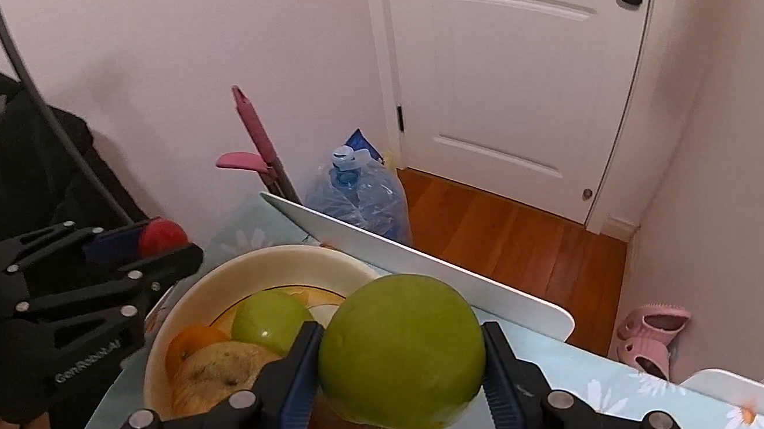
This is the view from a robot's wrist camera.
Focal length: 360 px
If the green fruit located at 402,349 and the small red fruit located at 163,234 are sorted by x with reverse=True, which ends up last, the green fruit located at 402,349 or the small red fruit located at 163,234?
Answer:
the small red fruit
Would pulling the green fruit located at 402,349 toward the small red fruit located at 163,234 mean dragging it to the right in the image?
Answer:
no
If this picture were projected onto a screen, which side would the smaller orange located at 192,338 be on for the audience in front: right or left?
Answer:
left
Would tapping the smaller orange located at 192,338 from the left move it closer to the middle of the image?
Answer:
yes
If the image were displayed upside down on a monitor, which of the smaller orange located at 192,338 or the small red fruit located at 163,234 would a viewer see further down the screen?
Answer:
the small red fruit
If a cord tied at the lens exactly reached the green fruit located at 402,349, would it be too short for the small red fruit located at 163,234?
Answer:
yes
